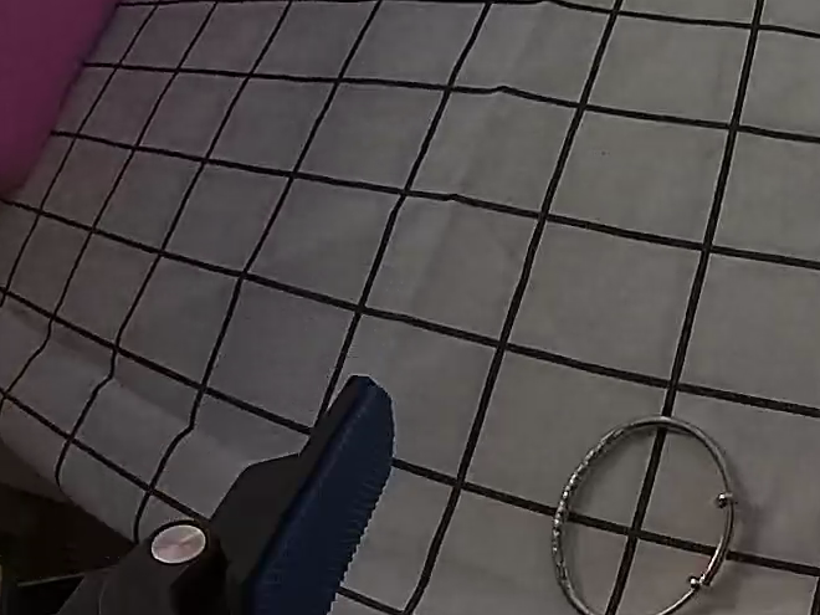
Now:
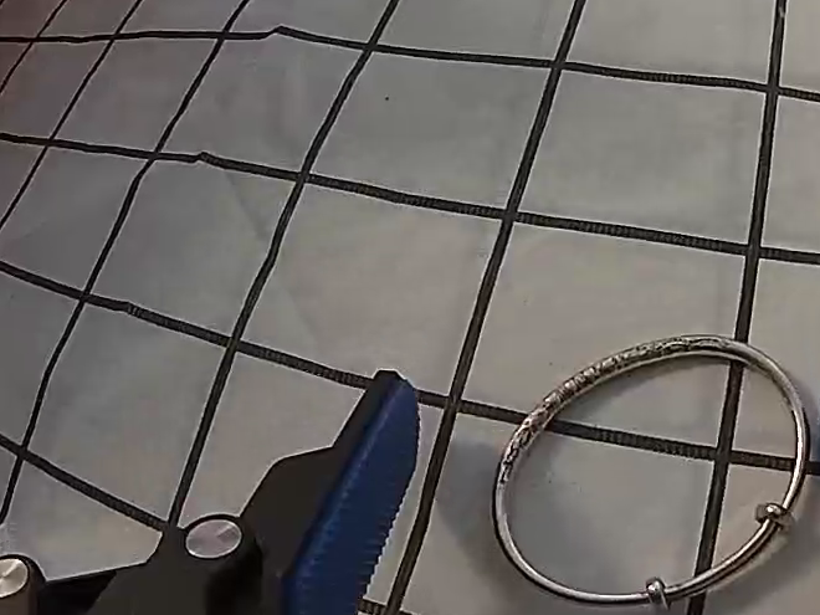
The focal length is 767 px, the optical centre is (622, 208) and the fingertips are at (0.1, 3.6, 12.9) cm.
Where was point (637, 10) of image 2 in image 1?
[790, 80]
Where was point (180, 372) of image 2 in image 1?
[456, 367]
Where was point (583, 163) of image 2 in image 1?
[756, 208]
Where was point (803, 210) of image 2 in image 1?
out of view
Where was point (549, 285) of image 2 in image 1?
[737, 300]
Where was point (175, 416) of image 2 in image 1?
[453, 400]
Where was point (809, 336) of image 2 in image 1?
out of view
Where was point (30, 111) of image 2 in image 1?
[263, 144]
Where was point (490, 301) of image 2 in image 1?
[695, 312]
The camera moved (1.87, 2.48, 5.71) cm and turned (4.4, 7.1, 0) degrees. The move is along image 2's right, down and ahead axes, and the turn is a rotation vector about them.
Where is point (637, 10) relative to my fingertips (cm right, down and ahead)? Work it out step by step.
In image 1: (790, 80)
Lens distortion: small
Corrected for the turn = (790, 80) rotated by (-4.4, -7.1, 0) degrees = (691, 142)
Shift in y = 142 - 10 = 132 px
Pixels from centre = 142 - 208 = -66 px
Depth = (focal length * move down - pixels from centre * move ahead) / shift = (767 * 2.48 - (-66) * 5.71) / 132 = (1902.16 - (-376.86)) / 132 = 2279.02 / 132 = 17.3 cm
Right of the camera = (x - centre x) * depth / focal length = (637 - 622) * 17.3 / 767 = 0.3 cm
Down from the camera = (y - centre y) * depth / focal length = (10 - 208) * 17.3 / 767 = -4.5 cm
Offset = (right, down, depth) - fingertips = (0.3, -4.5, 17.3) - (0.1, 3.6, 12.9) = (0.2, -8.1, 4.4) cm
Is that point where the fingertips would close? no
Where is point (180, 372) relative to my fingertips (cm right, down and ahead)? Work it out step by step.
In image 1: (456, 367)
Lens distortion: too large to triangulate
Depth by eye ~ 12.7 cm
Right of the camera ~ -8.5 cm
Down from the camera ~ 3.1 cm
Offset = (right, down, depth) - fingertips = (-8.5, 3.1, 12.7) - (0.1, 3.6, 12.9) = (-8.6, -0.5, -0.2) cm
Is that point where the fingertips would close? no
